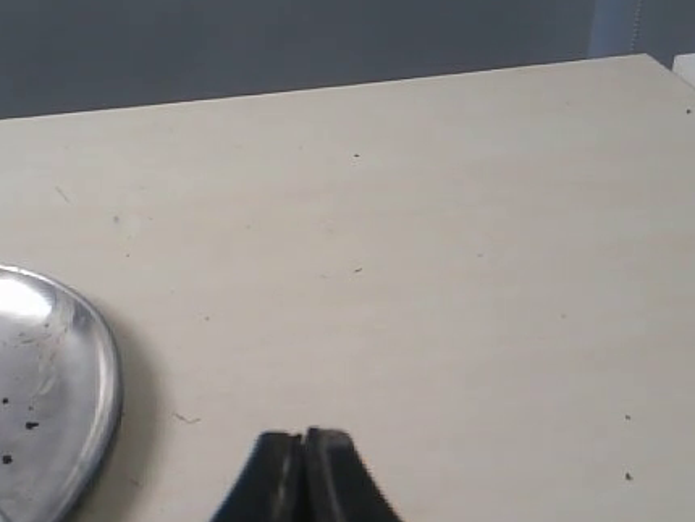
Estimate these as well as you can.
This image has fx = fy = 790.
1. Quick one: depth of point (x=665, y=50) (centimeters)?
102.2cm
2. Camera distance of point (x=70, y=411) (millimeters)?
364mm
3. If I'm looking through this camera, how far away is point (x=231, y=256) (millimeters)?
473mm
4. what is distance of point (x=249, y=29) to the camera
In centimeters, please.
92.7cm
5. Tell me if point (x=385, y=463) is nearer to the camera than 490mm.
Yep
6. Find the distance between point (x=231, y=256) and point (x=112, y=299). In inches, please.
2.9in
